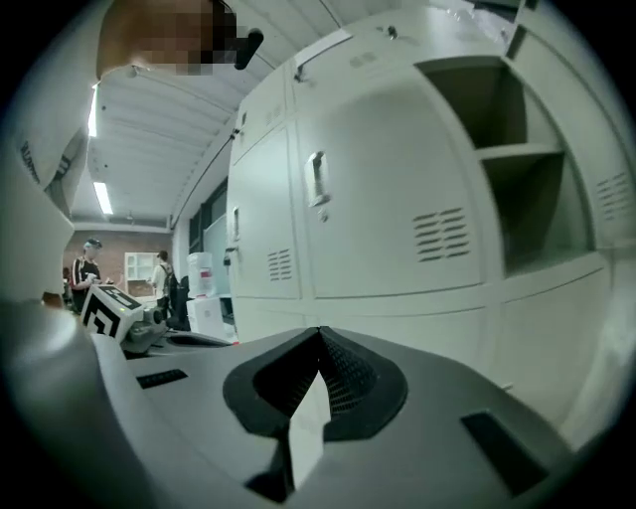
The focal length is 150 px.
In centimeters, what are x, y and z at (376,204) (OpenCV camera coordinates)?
(8.7, -7.4, 20.9)

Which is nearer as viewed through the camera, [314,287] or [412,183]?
[412,183]

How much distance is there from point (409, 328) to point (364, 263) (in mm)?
116

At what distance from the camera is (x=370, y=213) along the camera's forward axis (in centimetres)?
21.5

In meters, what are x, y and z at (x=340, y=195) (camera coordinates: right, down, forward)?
(0.038, -0.098, 0.240)

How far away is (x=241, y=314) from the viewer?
0.40 m

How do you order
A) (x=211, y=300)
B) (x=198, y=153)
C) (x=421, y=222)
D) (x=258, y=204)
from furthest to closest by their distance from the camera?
1. (x=198, y=153)
2. (x=211, y=300)
3. (x=258, y=204)
4. (x=421, y=222)

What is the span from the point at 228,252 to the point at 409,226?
1.441 feet

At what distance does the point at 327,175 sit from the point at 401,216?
0.15 metres

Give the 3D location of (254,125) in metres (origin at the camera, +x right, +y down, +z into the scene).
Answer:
(-0.215, -0.440, 0.400)

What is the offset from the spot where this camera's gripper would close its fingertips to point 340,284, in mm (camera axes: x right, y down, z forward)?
(44, -3, 134)

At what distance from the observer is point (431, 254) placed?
0.17 meters

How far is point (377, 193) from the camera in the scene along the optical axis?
20.8cm

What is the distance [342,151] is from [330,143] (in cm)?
3.6

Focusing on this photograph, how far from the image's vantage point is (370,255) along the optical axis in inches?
8.48

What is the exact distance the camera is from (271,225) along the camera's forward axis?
329 millimetres

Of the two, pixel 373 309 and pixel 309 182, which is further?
pixel 309 182

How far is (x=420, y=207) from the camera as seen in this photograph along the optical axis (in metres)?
0.18

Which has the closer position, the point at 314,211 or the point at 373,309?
the point at 373,309

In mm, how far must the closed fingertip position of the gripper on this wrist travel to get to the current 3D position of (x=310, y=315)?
177

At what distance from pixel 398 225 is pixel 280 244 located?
0.743 feet

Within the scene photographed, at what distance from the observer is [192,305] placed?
1.20 m

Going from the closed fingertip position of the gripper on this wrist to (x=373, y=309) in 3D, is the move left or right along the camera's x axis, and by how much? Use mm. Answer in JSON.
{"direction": "right", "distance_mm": 90}

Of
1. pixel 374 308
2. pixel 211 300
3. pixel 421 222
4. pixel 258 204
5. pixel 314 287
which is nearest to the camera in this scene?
pixel 421 222

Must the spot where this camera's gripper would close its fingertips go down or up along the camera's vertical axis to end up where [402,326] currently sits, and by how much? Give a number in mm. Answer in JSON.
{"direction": "down", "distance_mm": 51}

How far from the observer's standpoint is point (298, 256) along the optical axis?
287mm

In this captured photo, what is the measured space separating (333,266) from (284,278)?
115 millimetres
